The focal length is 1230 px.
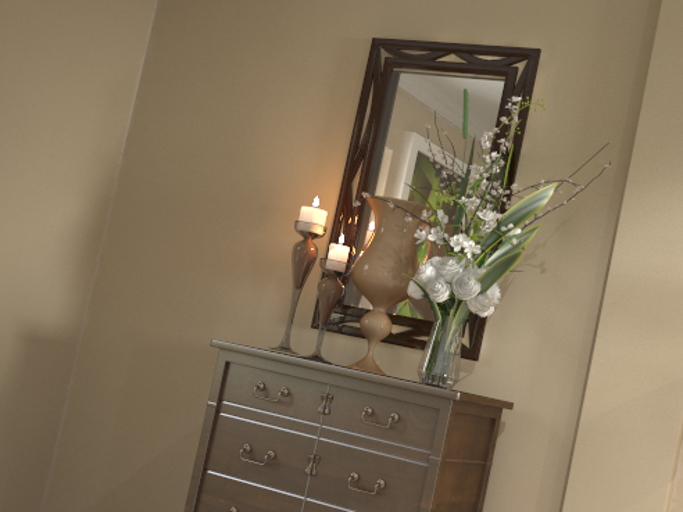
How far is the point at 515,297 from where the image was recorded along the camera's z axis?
376 centimetres

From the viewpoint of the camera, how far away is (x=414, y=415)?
337cm

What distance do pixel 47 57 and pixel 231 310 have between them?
1056mm

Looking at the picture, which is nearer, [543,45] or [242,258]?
[543,45]

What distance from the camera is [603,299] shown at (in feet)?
11.9

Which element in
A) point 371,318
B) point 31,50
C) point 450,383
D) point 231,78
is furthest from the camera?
point 231,78

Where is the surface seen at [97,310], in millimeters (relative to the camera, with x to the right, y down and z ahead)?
(-891, 198, 4514)

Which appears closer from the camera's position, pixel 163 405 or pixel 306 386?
pixel 306 386

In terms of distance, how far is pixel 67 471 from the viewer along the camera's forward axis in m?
4.45

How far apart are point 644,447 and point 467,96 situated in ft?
3.64

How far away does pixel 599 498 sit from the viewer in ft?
11.4

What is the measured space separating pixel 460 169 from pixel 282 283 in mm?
806

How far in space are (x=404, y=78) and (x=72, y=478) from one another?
185cm

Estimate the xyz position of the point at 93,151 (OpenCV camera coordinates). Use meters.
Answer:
(-0.89, -0.37, 4.45)

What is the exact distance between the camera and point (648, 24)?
3706 mm

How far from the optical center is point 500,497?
12.0 feet

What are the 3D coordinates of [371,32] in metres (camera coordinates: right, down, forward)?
(0.10, -0.76, 4.16)

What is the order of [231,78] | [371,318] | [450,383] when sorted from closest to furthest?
[450,383] < [371,318] < [231,78]

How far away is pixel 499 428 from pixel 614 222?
0.70 metres

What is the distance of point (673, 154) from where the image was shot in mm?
3542

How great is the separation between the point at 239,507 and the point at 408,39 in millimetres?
1625

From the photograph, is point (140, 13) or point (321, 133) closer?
point (321, 133)

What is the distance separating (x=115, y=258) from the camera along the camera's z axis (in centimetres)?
452
